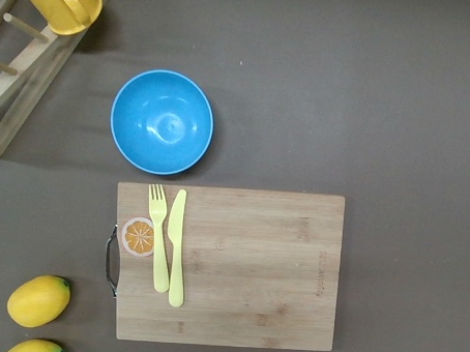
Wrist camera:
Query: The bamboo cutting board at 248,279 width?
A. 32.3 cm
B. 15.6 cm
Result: A
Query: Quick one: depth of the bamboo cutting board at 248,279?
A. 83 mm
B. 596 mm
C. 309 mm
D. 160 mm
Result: B
